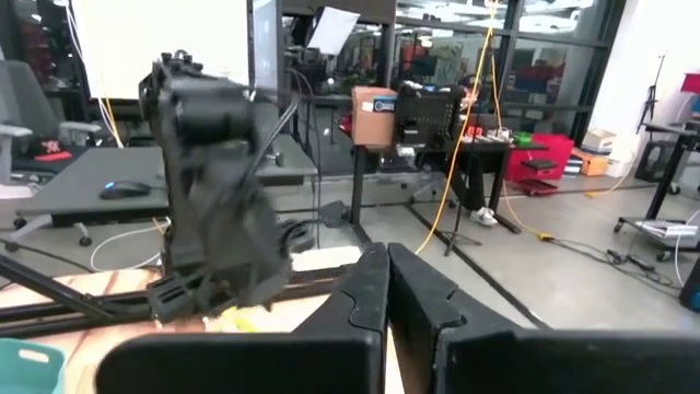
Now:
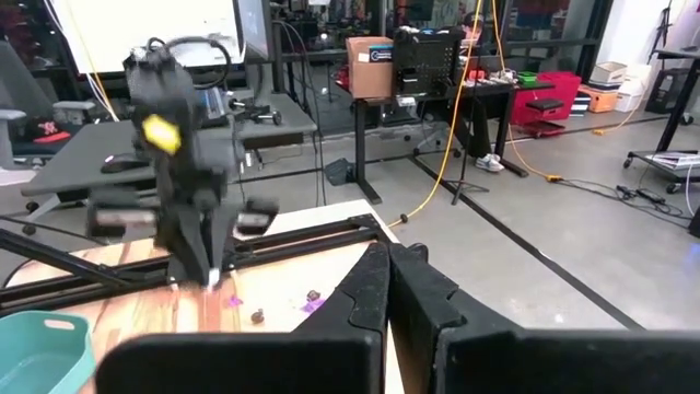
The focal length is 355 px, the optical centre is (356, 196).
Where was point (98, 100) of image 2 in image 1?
[105, 124]
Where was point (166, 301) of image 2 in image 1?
hidden
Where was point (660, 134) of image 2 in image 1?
[649, 201]
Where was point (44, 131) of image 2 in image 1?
[46, 150]
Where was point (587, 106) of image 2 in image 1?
[580, 169]
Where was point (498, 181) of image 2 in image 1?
[491, 235]
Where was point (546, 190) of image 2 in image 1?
[538, 249]
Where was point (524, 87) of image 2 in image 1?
[519, 146]
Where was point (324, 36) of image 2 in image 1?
[331, 81]
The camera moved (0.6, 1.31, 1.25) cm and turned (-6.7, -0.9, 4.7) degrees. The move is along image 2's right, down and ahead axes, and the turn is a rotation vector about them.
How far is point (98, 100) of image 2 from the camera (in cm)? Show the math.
Match in image 1: (105, 124)
Lens distortion: small
With the camera's turn undone = (105, 124) rotated by (6.7, 0.9, -4.7) degrees = (100, 102)
Parallax in x = 100 - 98 = 2 px, too small to triangulate
Estimated depth ≈ 265.6 cm
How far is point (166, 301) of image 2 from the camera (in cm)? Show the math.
Match in image 1: hidden, so can't triangulate
Estimated depth ≈ 63.7 cm
